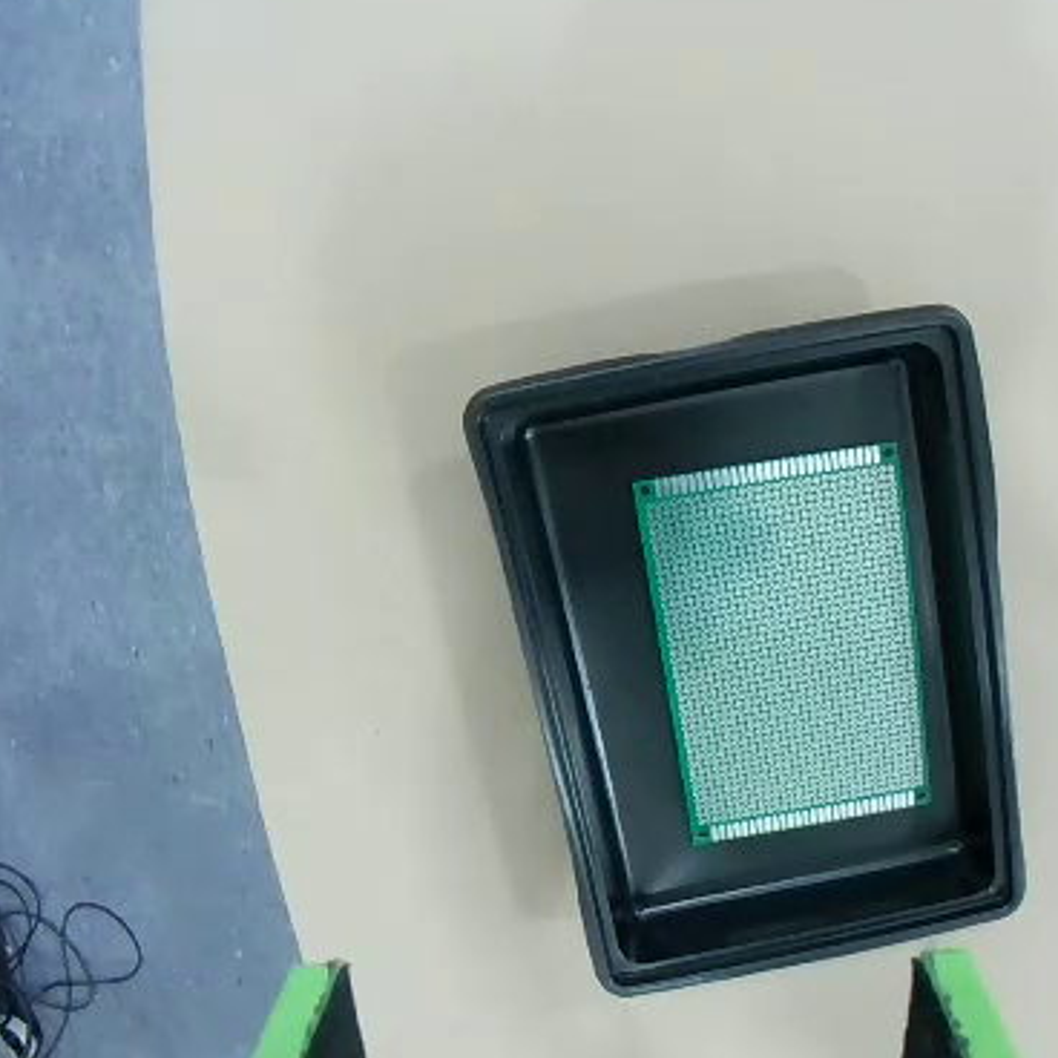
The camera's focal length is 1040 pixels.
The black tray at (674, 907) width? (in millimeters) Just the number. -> 133
